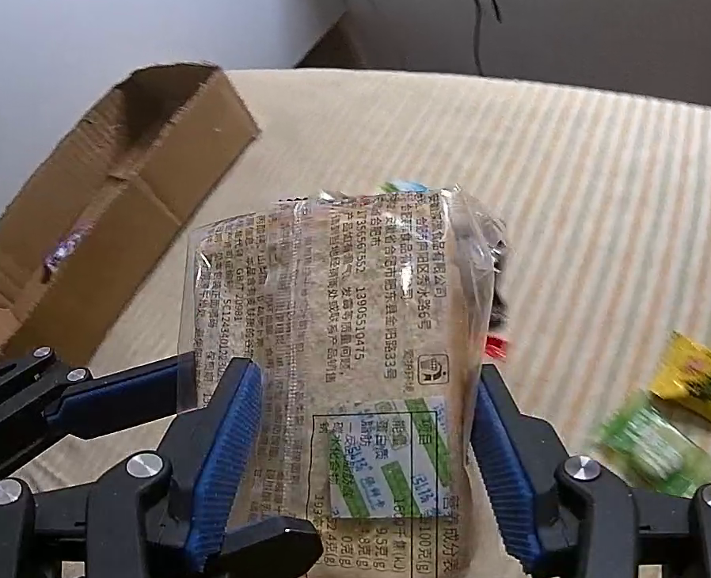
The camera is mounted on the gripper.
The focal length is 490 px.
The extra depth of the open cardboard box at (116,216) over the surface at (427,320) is 167 millimetres.
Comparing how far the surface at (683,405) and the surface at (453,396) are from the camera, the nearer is the surface at (453,396).
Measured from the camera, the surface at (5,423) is 115 millimetres away.
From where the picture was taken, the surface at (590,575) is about 52 millimetres away.
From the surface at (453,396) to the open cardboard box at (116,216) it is 252 millimetres.
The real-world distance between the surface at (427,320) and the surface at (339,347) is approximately 22 millimetres.
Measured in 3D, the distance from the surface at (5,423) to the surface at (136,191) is 200 millimetres.
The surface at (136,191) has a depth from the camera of 283 millimetres.
